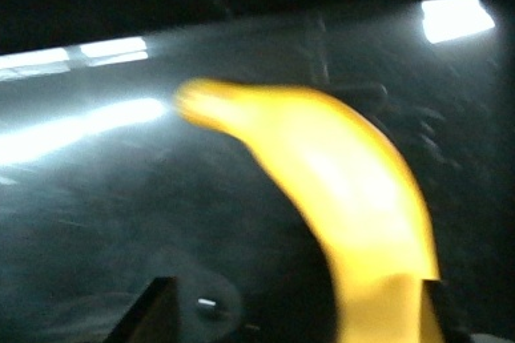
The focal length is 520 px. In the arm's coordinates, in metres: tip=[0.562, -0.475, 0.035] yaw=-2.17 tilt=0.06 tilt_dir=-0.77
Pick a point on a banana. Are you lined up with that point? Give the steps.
Banana: pixel (353, 209)
Where the gripper would land: (303, 279)
Error right in the image: about 0.018 m
Error up in the image: about 0.035 m
Image right, in the arm's axes = (cos(yaw), sin(yaw)) = (cos(-2.17), sin(-2.17)) = (-0.564, -0.826)
Image up, in the arm's axes = (-sin(yaw), cos(yaw)) = (0.826, -0.564)
Move = error right * image right + error up * image up = 0.018 * (-0.564, -0.826) + 0.035 * (0.826, -0.564) = (0.019, -0.035) m
Goal = tip + move = (0.562, -0.475) + (0.019, -0.035) = (0.581, -0.510) m
Distance to move = sqrt(0.019^2 + (-0.035)^2) = 0.040 m
Lined up (within 0.02 m)? 0.040 >= 0.02, so no
